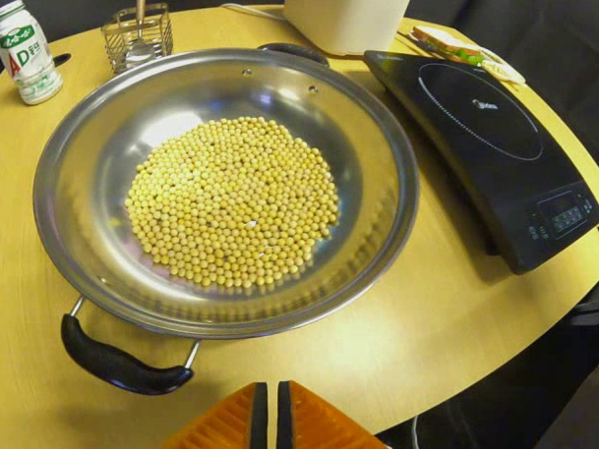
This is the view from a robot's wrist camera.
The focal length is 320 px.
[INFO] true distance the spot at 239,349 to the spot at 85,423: 144 mm
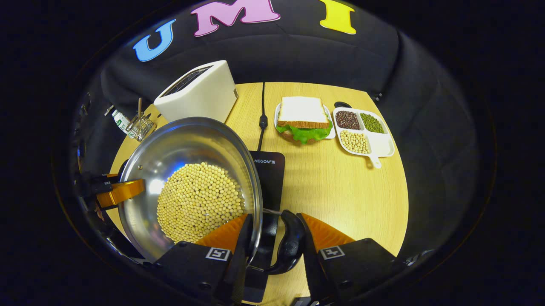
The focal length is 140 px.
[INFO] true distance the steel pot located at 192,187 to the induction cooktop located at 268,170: 130 mm
